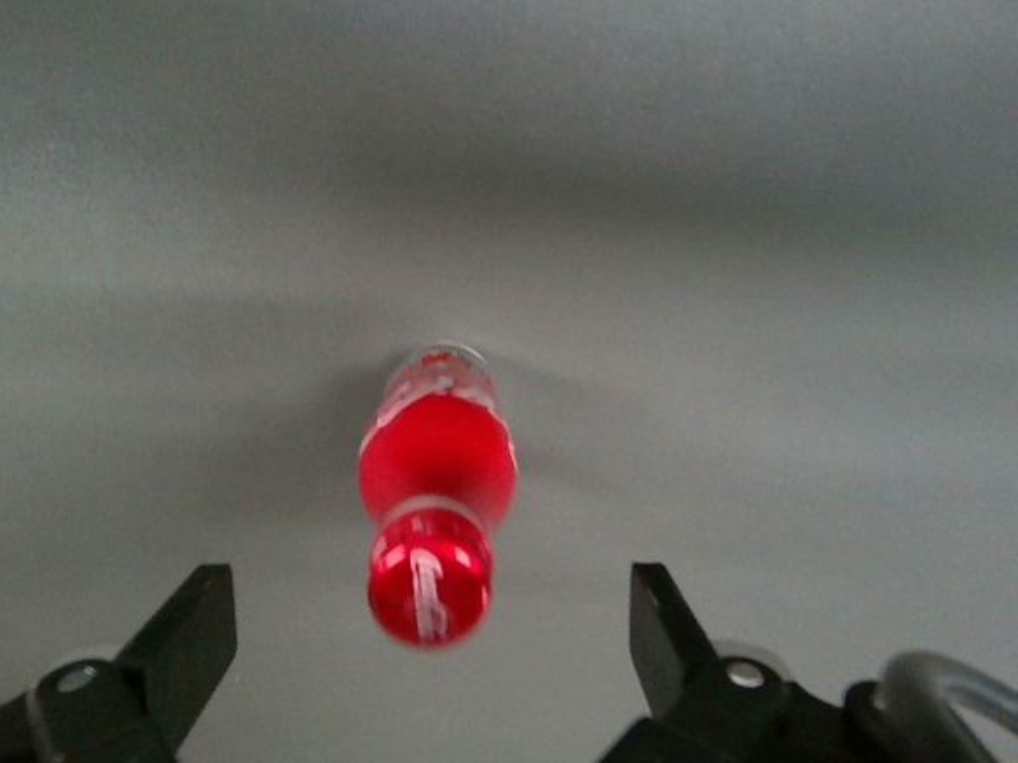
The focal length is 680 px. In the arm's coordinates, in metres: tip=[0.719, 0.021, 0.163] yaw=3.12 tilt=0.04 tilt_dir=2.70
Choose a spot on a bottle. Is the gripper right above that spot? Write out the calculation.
Bottle: at (433, 458)
Where the gripper would land: (424, 576)
Error right in the image: about 0.002 m
Error up in the image: about 0.019 m
Image right, in the arm's axes = (cos(yaw), sin(yaw)) = (cos(3.12), sin(3.12)) = (-1.000, 0.022)
Image up, in the arm's axes = (-sin(yaw), cos(yaw)) = (-0.022, -1.000)
Move = error right * image right + error up * image up = 0.002 * (-1.000, 0.022) + 0.019 * (-0.022, -1.000) = (-0.002, -0.019) m
New position = tip + move = (0.719, 0.021) + (-0.002, -0.019) = (0.717, 0.002) m
Length of the move = sqrt((-0.002)^2 + (-0.019)^2) = 0.019 m
Lined up (within 0.02 m)? 0.019 < 0.02, so yes
